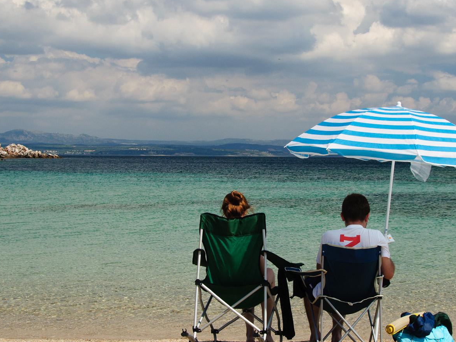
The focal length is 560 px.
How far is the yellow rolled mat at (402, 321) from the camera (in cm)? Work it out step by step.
Endpoints: (387, 332), (424, 311)
Actual span ≈ 39.3 cm
Apparent span = √((424 − 387)² + (332 − 311)²) = 43 px
Depth = focal length × actual span ÷ apparent span = 560 × 39.3 ÷ 43 = 511.8 cm
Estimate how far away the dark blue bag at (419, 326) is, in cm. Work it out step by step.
Endpoints: (401, 315), (434, 315)
Actual span ≈ 29.3 cm
Apparent span = 434 − 401 = 33 px
Depth = focal length × actual span ÷ apparent span = 560 × 29.3 ÷ 33 = 497.2 cm
